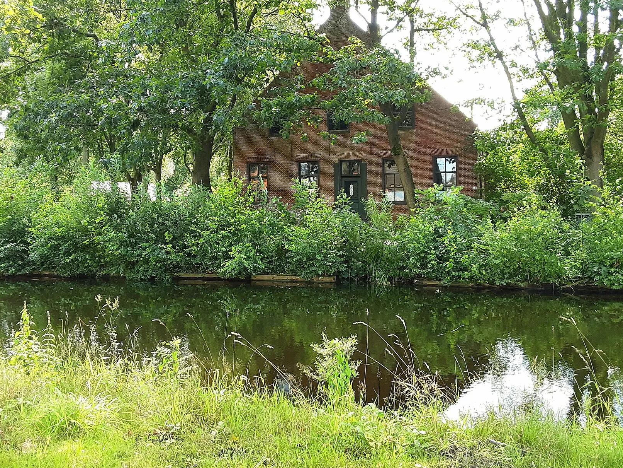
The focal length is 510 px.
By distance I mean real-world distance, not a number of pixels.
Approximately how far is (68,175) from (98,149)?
8.10 feet

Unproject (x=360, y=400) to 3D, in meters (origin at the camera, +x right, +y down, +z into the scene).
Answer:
(0.41, 1.40, 4.38)

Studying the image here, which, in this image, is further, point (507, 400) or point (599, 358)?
point (599, 358)

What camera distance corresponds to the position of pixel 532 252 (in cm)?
1246

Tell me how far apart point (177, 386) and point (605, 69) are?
15.2 metres

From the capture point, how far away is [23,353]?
4960 mm

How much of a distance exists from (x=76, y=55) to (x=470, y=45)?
45.1ft

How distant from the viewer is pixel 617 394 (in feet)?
15.6

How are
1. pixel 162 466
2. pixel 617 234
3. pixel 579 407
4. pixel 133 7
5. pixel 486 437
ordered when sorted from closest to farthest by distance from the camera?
pixel 162 466, pixel 486 437, pixel 579 407, pixel 617 234, pixel 133 7

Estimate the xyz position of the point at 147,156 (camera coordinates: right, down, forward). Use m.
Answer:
(-4.93, -2.35, 15.23)

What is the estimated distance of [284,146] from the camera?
22901 mm

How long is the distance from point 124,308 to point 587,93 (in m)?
13.6

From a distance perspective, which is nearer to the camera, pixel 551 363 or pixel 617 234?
pixel 551 363

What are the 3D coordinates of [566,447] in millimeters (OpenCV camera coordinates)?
(1744, 1457, 3590)

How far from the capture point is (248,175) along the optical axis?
2344 cm

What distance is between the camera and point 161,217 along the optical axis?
15.9 meters

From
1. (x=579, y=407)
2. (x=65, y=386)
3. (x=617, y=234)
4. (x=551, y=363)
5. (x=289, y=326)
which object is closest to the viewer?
(x=65, y=386)

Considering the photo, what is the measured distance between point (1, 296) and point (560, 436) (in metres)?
13.2

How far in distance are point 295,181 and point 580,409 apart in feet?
37.4

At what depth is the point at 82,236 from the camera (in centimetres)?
1584

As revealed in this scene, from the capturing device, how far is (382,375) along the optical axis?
258 inches

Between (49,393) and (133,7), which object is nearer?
(49,393)

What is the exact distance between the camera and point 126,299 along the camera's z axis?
12213 millimetres
